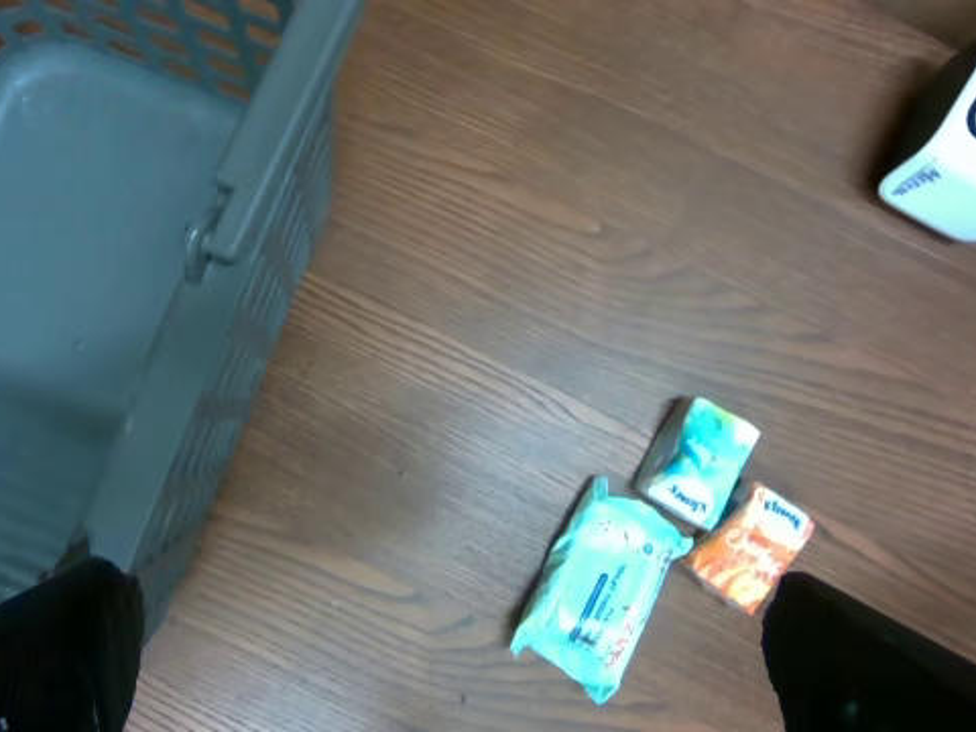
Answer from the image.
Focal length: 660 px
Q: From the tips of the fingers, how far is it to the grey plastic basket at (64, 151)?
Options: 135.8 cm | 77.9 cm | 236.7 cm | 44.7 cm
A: 44.7 cm
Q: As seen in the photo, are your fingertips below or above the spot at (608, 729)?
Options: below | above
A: above
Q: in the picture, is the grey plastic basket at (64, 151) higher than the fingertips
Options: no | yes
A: yes
